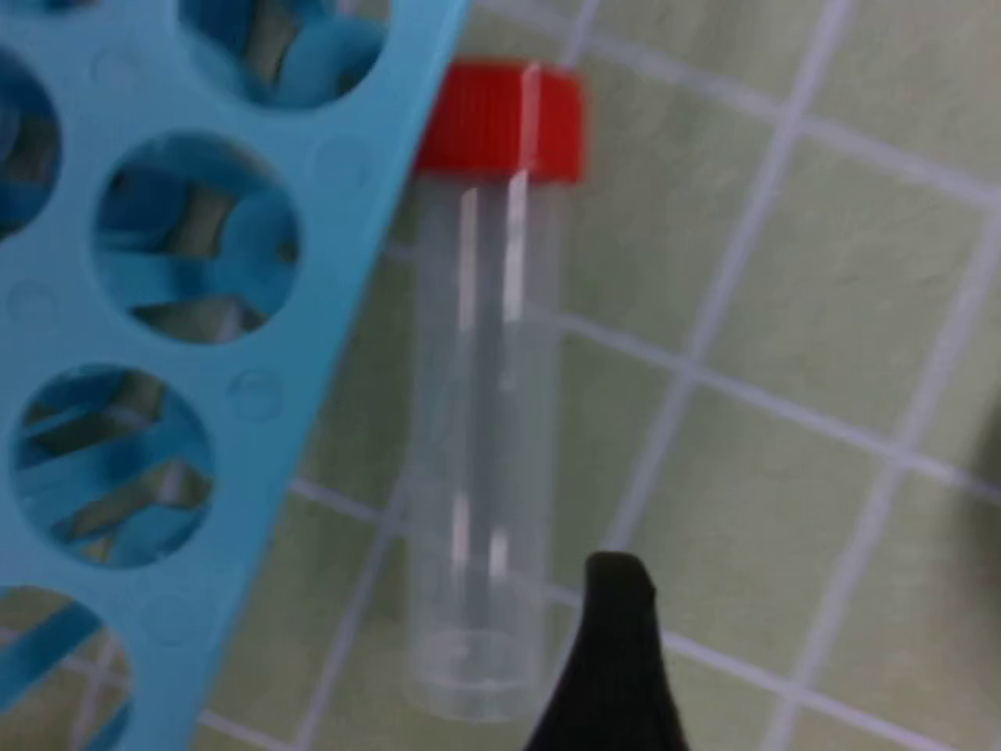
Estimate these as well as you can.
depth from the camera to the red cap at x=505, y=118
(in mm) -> Looks like 142 millimetres.
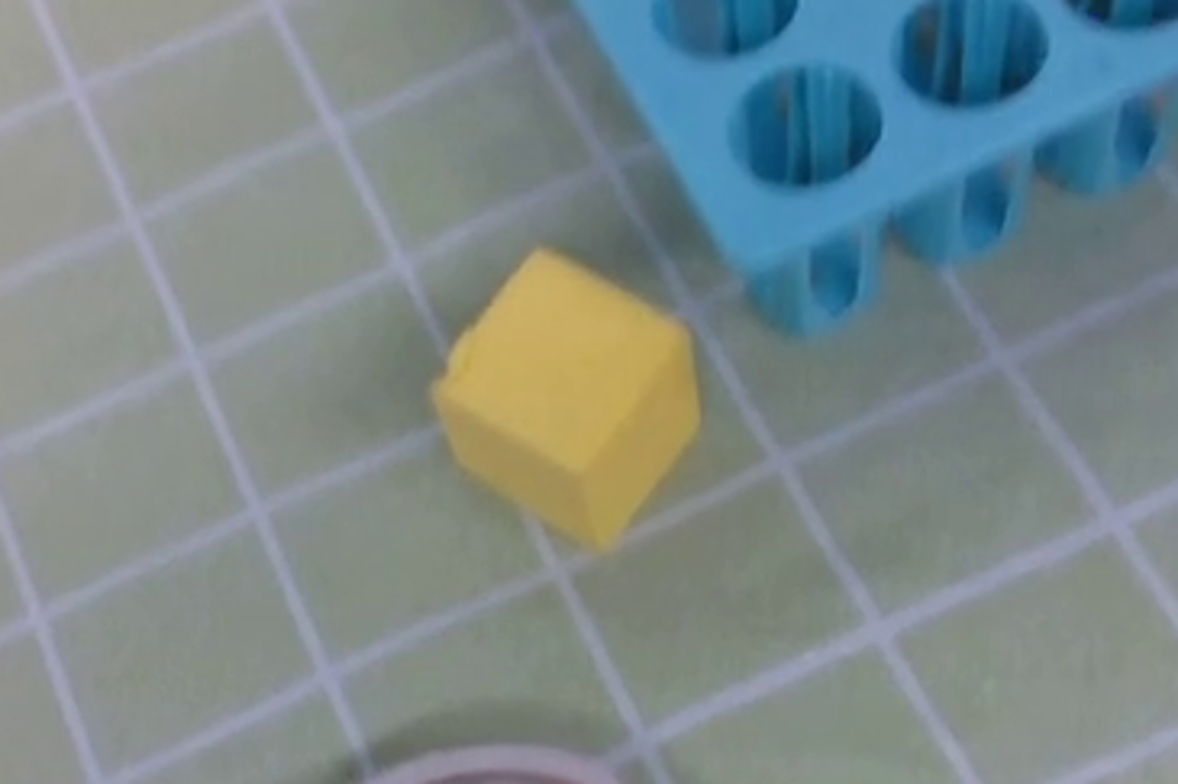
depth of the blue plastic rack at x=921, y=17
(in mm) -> Looks like 370 millimetres.
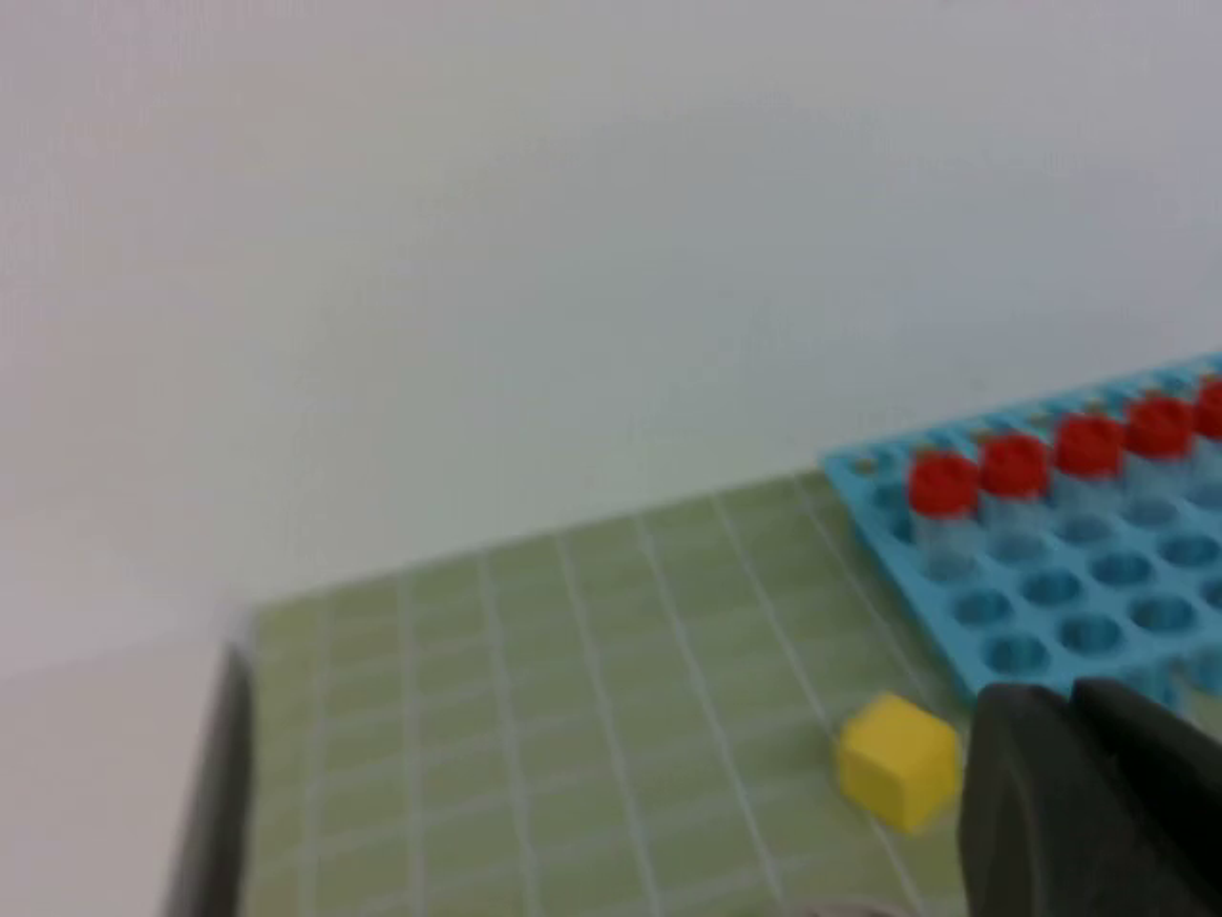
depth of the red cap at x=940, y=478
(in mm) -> Looks like 509 millimetres.
